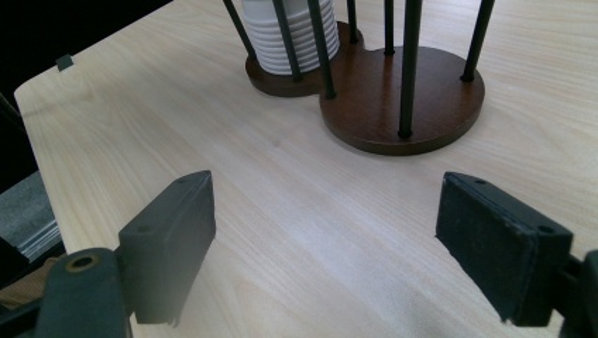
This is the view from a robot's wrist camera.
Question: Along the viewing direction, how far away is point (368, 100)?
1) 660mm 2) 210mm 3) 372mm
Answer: 2) 210mm

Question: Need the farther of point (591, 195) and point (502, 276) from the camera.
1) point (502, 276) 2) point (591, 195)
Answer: 2) point (591, 195)

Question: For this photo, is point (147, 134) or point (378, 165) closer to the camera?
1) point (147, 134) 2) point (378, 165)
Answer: 2) point (378, 165)

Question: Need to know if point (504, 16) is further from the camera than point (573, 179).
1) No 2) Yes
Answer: 2) Yes

